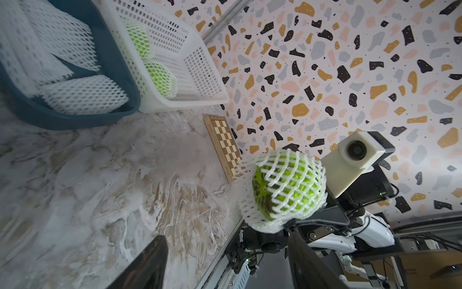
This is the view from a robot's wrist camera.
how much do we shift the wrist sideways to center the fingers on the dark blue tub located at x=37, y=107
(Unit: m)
Left 0.222m.
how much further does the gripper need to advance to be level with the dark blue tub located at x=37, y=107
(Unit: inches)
5.0in.
